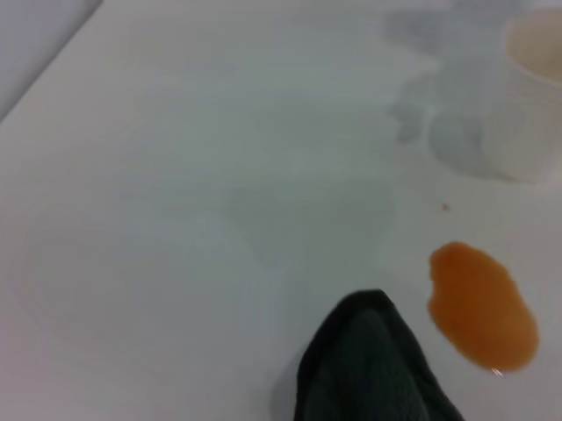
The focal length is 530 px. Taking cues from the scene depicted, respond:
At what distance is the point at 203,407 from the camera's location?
25.3 cm

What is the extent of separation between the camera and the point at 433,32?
424 mm

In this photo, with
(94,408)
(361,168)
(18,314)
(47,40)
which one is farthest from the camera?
(47,40)

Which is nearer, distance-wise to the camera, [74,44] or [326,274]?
[326,274]

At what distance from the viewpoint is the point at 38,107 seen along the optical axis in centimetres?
39.2

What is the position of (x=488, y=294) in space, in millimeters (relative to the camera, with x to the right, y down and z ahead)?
(111, 43, 281)

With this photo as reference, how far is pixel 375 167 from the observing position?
13.38 inches

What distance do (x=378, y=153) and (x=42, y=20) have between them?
0.285 meters

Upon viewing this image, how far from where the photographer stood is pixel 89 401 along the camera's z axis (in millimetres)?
258

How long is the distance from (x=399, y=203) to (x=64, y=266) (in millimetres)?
198

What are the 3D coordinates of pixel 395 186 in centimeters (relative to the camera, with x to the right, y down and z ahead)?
(7.4, -1.6, 33.0)

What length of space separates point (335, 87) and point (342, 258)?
0.148 meters

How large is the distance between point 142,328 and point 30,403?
61mm

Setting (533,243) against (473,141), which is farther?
(473,141)

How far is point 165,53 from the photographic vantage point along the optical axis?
1.396 ft

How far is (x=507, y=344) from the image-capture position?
26.4 centimetres

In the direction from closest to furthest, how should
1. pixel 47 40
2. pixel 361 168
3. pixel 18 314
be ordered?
1. pixel 18 314
2. pixel 361 168
3. pixel 47 40

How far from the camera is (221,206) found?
0.327 meters

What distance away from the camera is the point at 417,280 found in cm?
28.9

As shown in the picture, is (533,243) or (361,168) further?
(361,168)

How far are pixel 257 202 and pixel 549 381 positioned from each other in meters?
0.180

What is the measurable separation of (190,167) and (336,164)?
0.095 metres

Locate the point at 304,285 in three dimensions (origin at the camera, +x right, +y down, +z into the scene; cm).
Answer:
(1.6, 4.0, 29.0)
